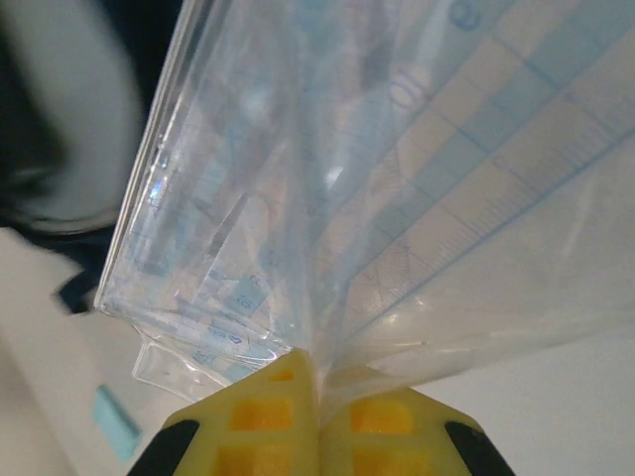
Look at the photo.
- Is it the packet @ <397, 178> or the spot at pixel <579, 64> that's farther from the camera? Answer in a sentence.
- Of the packet @ <397, 178> and the spot at pixel <579, 64>, the one farther from the camera is the packet @ <397, 178>.
- What is the distance between the camera and the spot at pixel <281, 395> in m? Roughly is fine. Answer in a sentence.
- Looking through the camera, the spot at pixel <281, 395> is about 0.07 metres away.
- What depth does the camera see the spot at pixel <215, 80> at in m? Roughly is fine. Answer in a sentence.
- The z-distance from the camera to the spot at pixel <215, 80> is 0.20 metres.
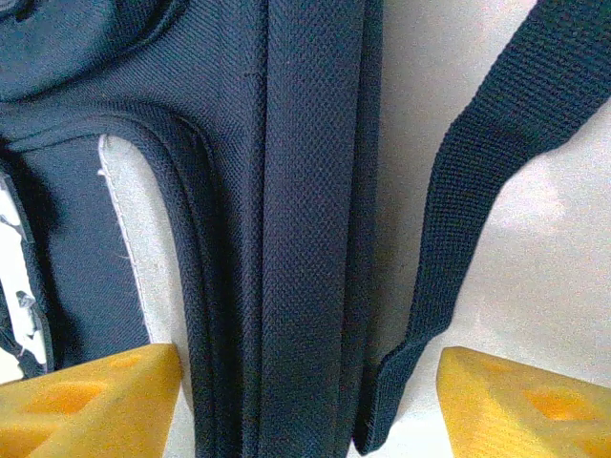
- Is it the spot at pixel <292, 377> or the spot at pixel <451, 338> that's farther from the camera? Answer in a sentence.
- Of the spot at pixel <292, 377> and the spot at pixel <451, 338>, the one farther from the camera is the spot at pixel <451, 338>.
- What is the distance between the camera and the loose strap @ <477, 191> in m? Roughly is fine. Answer in a sentence.
- Looking through the camera, the loose strap @ <477, 191> is about 0.10 metres away.
- What depth does the camera see the spot at pixel <457, 306> at in m? Roughly is fine. Answer in a sentence.
- The z-distance from the camera to the spot at pixel <457, 306> is 0.11 metres.
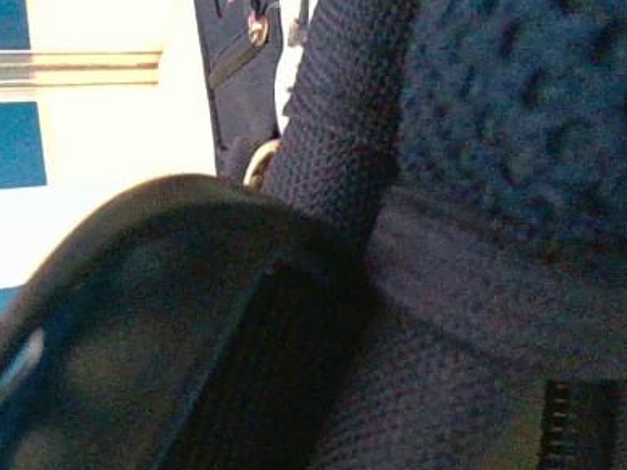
- Is it the spot at pixel <170, 78> or the spot at pixel <298, 383> that's farther from the camera? Answer in a sentence.
- Of the spot at pixel <170, 78> and the spot at pixel <298, 383>, the one farther from the camera is the spot at pixel <170, 78>.
- What is the distance between the camera and the spot at pixel <70, 86> in m? Roughly is fine. Answer in a sentence.
- Looking through the camera, the spot at pixel <70, 86> is about 0.71 metres away.
- What depth does the camera see the spot at pixel <47, 58> at in m? Roughly is fine. Answer in a sentence.
- The z-distance from the camera to the spot at pixel <47, 58> is 0.69 metres.
